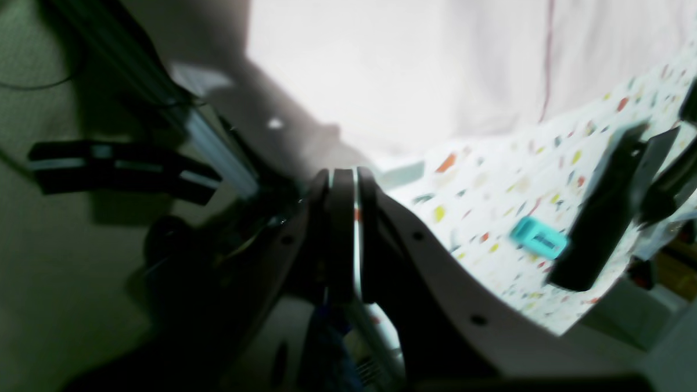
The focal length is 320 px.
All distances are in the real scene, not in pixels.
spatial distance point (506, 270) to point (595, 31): 20cm.
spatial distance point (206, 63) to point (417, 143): 9cm.
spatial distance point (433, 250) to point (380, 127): 7cm.
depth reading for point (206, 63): 10cm.
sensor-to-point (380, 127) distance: 13cm.
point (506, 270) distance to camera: 29cm.
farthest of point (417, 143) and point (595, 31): Point (595, 31).
